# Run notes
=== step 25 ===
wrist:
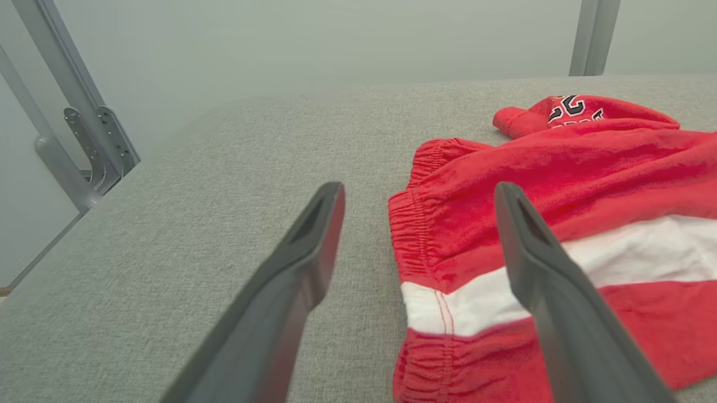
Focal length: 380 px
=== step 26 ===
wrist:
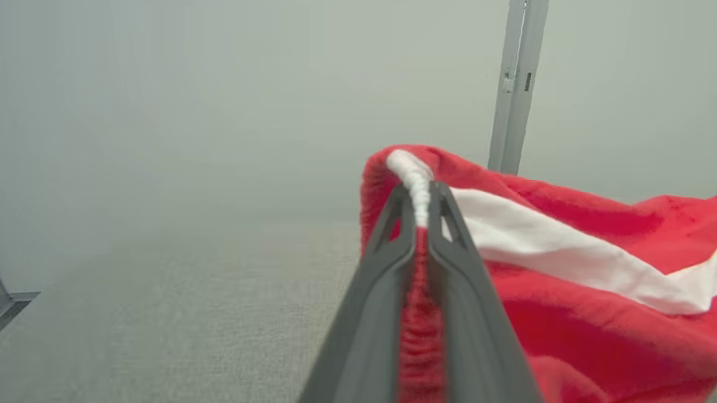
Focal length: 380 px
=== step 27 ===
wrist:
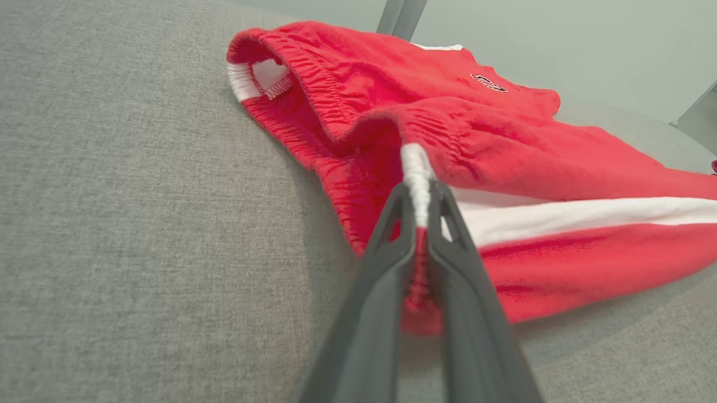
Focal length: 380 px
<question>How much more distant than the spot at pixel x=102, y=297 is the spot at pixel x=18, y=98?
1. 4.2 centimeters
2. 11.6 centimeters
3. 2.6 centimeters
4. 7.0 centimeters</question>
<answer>1</answer>
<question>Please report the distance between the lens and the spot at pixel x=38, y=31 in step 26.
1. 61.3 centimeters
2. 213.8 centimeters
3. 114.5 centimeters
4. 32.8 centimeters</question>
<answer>1</answer>
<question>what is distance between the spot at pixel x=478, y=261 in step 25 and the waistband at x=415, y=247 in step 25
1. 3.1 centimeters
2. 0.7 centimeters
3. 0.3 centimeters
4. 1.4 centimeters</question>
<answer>1</answer>
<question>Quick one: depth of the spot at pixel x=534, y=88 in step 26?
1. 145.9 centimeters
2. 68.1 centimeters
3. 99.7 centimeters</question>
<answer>2</answer>
